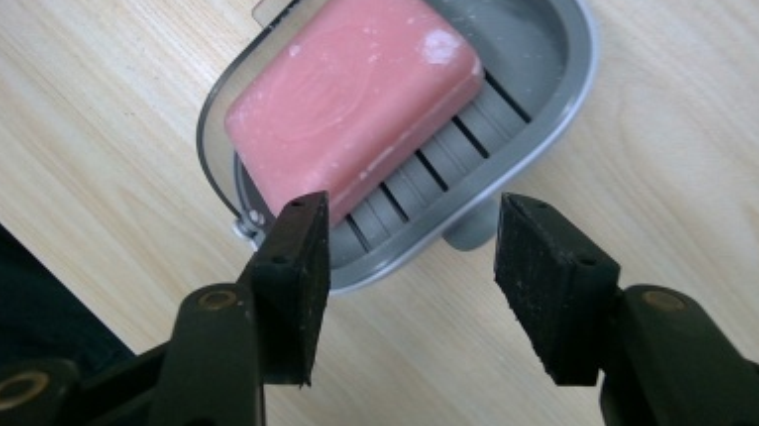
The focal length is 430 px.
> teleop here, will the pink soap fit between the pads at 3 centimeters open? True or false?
False
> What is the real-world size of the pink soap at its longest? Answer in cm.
Roughly 8.8 centimeters
